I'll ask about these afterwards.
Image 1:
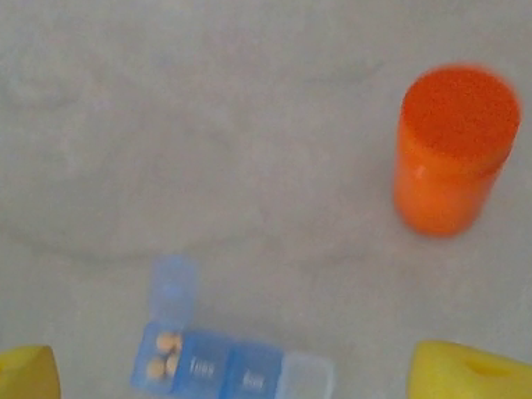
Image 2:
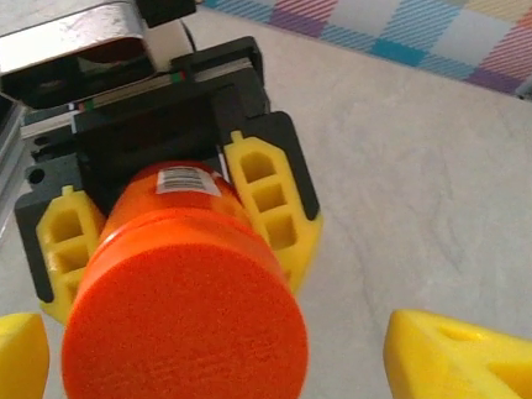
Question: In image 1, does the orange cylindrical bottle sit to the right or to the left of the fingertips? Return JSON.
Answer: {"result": "right"}

